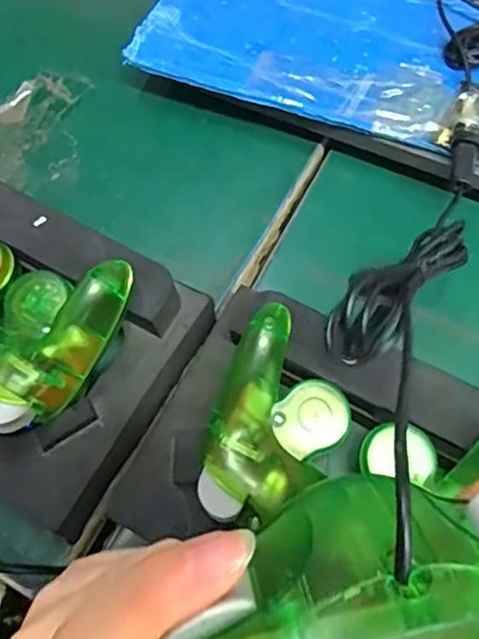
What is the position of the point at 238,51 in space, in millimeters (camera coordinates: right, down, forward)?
(-1, -189, 386)

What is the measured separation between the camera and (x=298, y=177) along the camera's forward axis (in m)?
0.393

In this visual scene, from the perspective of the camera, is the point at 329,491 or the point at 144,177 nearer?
the point at 329,491

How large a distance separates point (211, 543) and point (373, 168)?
0.319m

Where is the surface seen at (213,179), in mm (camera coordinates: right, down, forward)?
(-18, -99, 399)

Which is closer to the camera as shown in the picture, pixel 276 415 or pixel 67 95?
pixel 276 415

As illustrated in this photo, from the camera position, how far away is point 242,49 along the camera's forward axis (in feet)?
1.268

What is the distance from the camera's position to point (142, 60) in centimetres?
38.8

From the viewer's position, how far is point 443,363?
340 mm

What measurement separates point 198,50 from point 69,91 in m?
0.111

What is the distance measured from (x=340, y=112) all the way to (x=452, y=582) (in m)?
0.299

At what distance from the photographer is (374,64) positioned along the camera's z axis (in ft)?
1.234

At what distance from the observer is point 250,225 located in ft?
1.250

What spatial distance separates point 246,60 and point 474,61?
0.157 meters

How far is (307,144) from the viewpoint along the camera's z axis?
0.403 meters

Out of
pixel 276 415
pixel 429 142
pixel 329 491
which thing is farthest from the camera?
pixel 429 142

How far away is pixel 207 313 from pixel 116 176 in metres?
0.132

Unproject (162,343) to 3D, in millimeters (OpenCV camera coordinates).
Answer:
(-42, 12, 326)

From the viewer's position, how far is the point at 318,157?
0.399 metres

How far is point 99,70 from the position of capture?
43.5 centimetres

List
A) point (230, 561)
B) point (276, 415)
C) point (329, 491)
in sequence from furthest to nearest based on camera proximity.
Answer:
point (276, 415) > point (329, 491) > point (230, 561)

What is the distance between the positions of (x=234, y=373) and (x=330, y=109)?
7.87 inches
